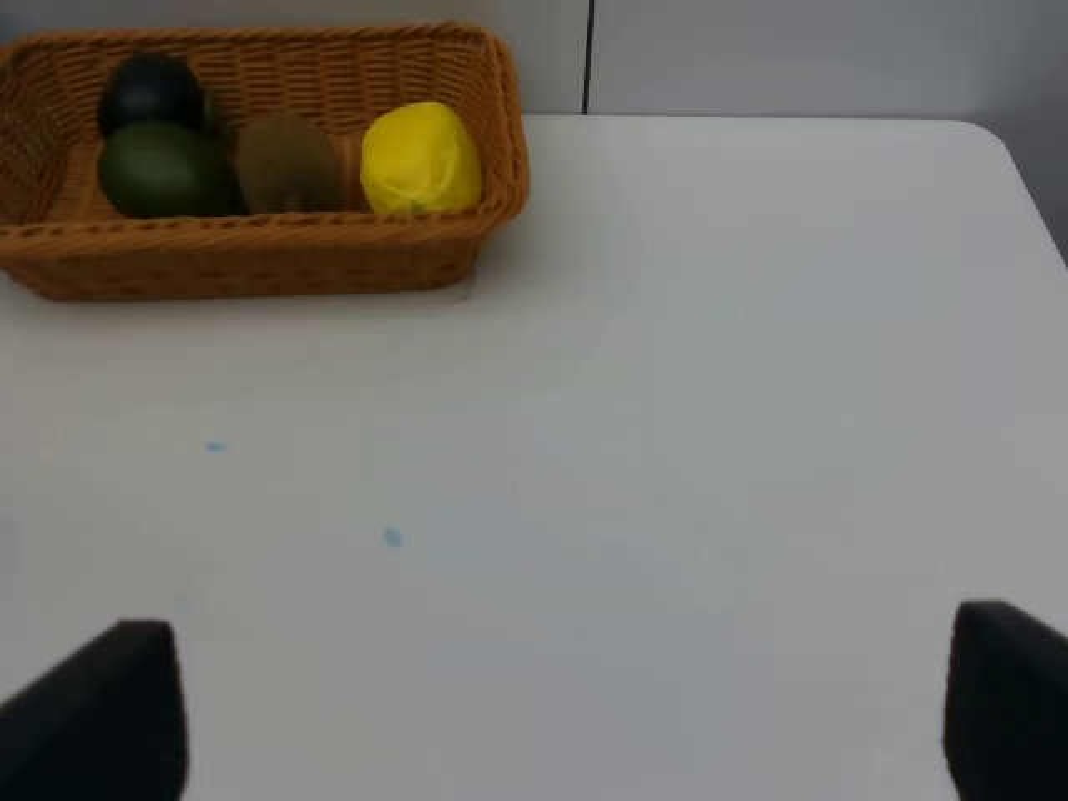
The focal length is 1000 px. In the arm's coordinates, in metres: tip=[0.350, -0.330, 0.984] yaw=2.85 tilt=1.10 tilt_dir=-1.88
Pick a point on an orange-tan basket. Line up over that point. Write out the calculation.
Orange-tan basket: at (69, 246)
Spot straight below the gripper: below the picture
Offset right in the picture ≈ -0.187 m
Offset up in the picture ≈ 0.269 m
Picture right, in the arm's axes = (cos(yaw), sin(yaw)) = (cos(2.85), sin(2.85)) = (-0.958, 0.287)
Picture up, in the arm's axes = (-sin(yaw), cos(yaw)) = (-0.287, -0.958)
Move = offset right × picture right + offset up × picture up = -0.187 × (-0.958, 0.287) + 0.269 × (-0.287, -0.958) = (0.102, -0.311) m
Goal = tip + move = (0.350, -0.330) + (0.102, -0.311) = (0.452, -0.641) m
Length of the move = √(0.102² + (-0.311)²) = 0.327 m
Already lined up (within 0.02 m)? 0.327 ≥ 0.02, so no
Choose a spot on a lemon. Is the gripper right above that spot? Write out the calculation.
Lemon: at (421, 154)
Spot straight below the gripper: below the picture
Offset right in the picture ≈ -0.047 m
Offset up in the picture ≈ 0.335 m
Picture right, in the arm's axes = (cos(yaw), sin(yaw)) = (cos(2.85), sin(2.85)) = (-0.958, 0.287)
Picture up, in the arm's axes = (-sin(yaw), cos(yaw)) = (-0.287, -0.958)
Move = offset right × picture right + offset up × picture up = -0.047 × (-0.958, 0.287) + 0.335 × (-0.287, -0.958) = (-0.051, -0.334) m
Goal = tip + move = (0.350, -0.330) + (-0.051, -0.334) = (0.299, -0.664) m
Length of the move = √((-0.051)² + (-0.334)²) = 0.338 m
Lined up (within 0.02 m)? 0.338 ≥ 0.02, so no
